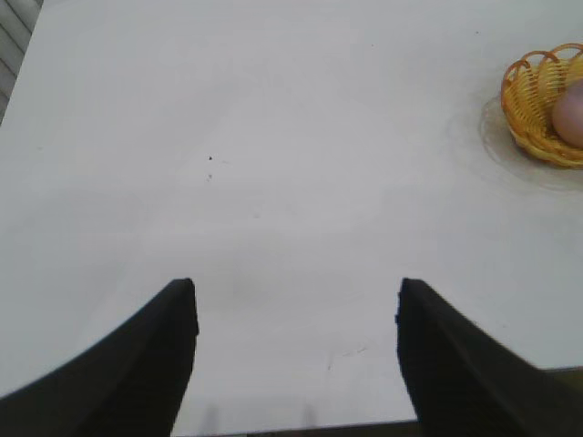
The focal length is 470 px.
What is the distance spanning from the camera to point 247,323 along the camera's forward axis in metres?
0.338

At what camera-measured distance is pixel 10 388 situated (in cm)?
32.0

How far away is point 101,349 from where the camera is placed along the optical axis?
0.282 feet

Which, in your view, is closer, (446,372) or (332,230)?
(446,372)

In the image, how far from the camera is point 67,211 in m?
0.387

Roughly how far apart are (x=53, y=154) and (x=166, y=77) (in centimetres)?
12.5

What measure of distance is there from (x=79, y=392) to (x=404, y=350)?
7.5cm

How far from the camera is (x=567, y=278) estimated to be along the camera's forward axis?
350mm

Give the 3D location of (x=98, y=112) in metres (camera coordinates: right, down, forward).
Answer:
(-0.184, -0.087, 0.439)

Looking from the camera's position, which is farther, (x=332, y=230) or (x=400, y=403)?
(x=332, y=230)

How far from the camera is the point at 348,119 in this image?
0.429m

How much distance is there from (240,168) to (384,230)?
133 mm

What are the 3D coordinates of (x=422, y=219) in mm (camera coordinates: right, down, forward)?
(100, 11, 377)

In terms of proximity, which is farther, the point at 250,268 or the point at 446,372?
the point at 250,268

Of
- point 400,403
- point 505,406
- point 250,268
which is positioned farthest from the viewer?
point 250,268

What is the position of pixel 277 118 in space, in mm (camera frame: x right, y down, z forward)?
(-18, -81, 431)

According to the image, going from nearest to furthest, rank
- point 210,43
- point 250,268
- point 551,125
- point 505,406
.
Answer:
point 505,406 < point 250,268 < point 551,125 < point 210,43

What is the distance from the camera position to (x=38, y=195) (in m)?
0.395

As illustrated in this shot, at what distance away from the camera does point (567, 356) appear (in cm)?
32.3

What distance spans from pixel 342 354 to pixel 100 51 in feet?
1.242

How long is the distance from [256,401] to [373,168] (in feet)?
0.676

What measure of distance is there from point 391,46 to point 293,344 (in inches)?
12.24

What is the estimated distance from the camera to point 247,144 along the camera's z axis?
0.418 meters
